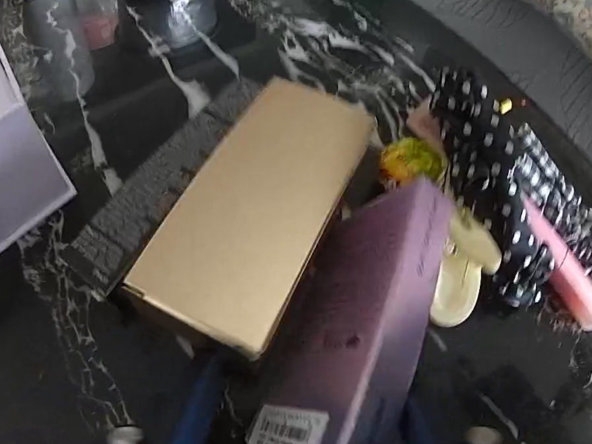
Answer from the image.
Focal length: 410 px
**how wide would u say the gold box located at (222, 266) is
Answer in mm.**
44

